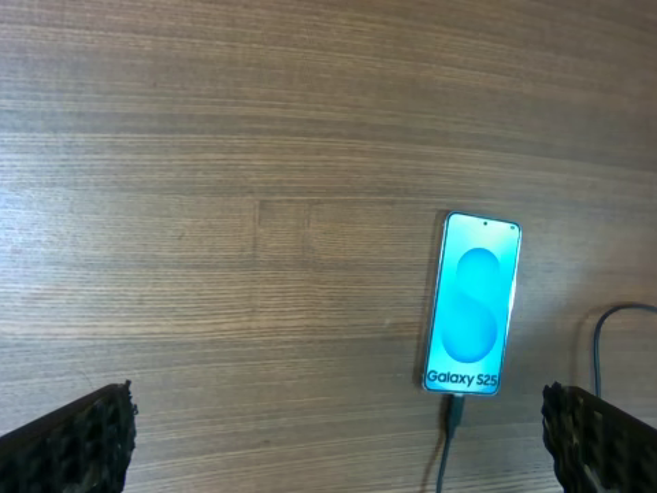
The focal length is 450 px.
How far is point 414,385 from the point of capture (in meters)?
0.36

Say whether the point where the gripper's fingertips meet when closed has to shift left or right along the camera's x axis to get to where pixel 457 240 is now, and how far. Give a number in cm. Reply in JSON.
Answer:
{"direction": "right", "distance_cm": 10.2}

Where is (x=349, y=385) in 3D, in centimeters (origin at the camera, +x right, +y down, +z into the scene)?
(1.7, 10.8, 34.5)

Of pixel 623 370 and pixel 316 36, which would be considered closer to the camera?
pixel 316 36

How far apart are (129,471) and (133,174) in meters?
0.20

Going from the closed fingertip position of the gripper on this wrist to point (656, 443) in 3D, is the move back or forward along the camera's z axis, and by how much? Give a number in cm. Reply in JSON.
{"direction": "back", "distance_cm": 2.9}

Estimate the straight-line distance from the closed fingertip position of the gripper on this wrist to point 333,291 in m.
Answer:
0.25

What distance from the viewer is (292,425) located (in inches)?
13.20

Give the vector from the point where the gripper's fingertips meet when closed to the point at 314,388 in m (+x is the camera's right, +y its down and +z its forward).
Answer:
(-0.014, 0.074, 0.244)

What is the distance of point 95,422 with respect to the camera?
9.0cm

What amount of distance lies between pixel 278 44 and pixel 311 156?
0.09 meters

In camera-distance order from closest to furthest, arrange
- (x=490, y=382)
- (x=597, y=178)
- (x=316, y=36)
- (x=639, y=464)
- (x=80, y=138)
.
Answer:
(x=639, y=464) → (x=80, y=138) → (x=316, y=36) → (x=490, y=382) → (x=597, y=178)

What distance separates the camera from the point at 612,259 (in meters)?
0.40

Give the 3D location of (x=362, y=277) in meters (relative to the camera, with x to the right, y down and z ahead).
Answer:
(0.026, 0.024, 0.346)

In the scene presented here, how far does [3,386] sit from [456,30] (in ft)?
1.38

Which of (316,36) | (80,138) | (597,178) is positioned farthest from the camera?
(597,178)

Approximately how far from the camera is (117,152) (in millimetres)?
306

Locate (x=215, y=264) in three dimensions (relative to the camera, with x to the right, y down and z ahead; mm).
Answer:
(-80, 13, 321)

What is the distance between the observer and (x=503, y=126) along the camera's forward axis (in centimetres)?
37.1

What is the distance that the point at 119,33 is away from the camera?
0.30m

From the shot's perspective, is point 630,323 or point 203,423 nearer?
point 203,423

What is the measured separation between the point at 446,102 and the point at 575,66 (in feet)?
0.45

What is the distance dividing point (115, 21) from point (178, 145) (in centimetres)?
9.1

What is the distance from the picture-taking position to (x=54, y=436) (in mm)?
78

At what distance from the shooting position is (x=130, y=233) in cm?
30.8

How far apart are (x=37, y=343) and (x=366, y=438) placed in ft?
0.80

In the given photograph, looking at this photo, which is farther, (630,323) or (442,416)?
(630,323)
